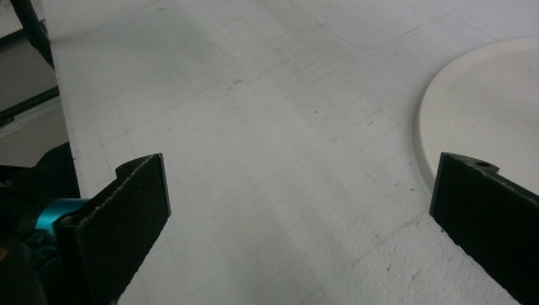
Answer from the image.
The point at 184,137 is 0.000 metres above the table.
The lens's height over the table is 0.183 metres.
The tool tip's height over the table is 0.083 metres.
